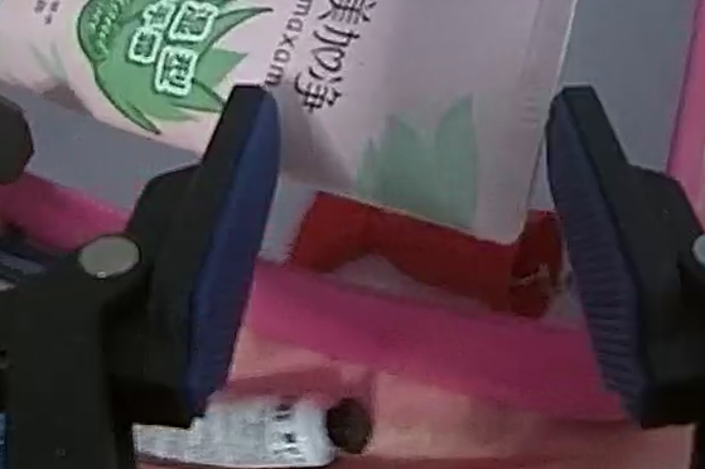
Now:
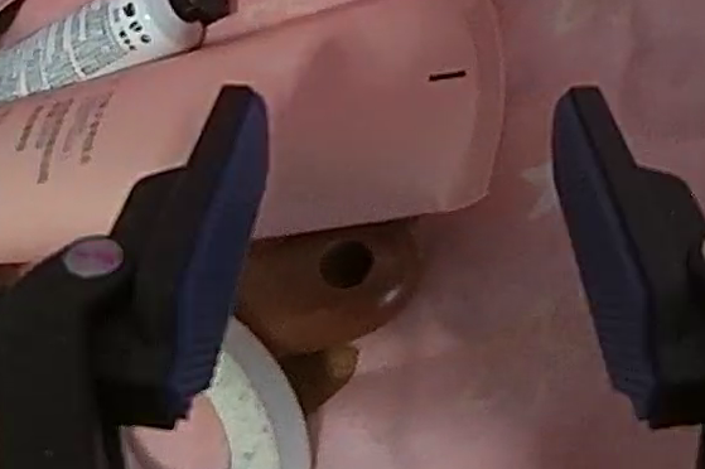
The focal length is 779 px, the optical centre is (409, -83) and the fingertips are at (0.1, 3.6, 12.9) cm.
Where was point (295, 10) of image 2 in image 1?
[426, 451]
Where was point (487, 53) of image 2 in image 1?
out of view
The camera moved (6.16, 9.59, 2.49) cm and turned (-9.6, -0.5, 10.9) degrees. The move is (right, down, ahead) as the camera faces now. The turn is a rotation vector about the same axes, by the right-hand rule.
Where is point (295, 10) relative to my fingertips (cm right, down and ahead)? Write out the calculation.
In image 1: (426, 451)
Lens distortion: too large to triangulate
Depth ~ 18.6 cm
Right of the camera = (x - centre x) * depth / focal length = (295 - 409) * 18.6 / 779 = -2.7 cm
Down from the camera = (y - centre y) * depth / focal length = (10 - (-83)) * 18.6 / 779 = 2.2 cm
Offset = (right, down, depth) - fingertips = (-2.7, 2.2, 18.6) - (0.1, 3.6, 12.9) = (-2.8, -1.4, 5.7) cm
Between the fingers? no
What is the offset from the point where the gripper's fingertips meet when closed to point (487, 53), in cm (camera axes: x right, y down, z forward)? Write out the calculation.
In image 1: out of view, so can't triangulate
Depth ~ 15.3 cm
Right of the camera = (x - centre x) * depth / focal length = (487 - 409) * 15.3 / 779 = 1.5 cm
Down from the camera = (y - centre y) * depth / focal length = (53 - (-83)) * 15.3 / 779 = 2.7 cm
Offset = (right, down, depth) - fingertips = (1.5, 2.7, 15.3) - (0.1, 3.6, 12.9) = (1.4, -0.9, 2.4) cm
Between the fingers? no
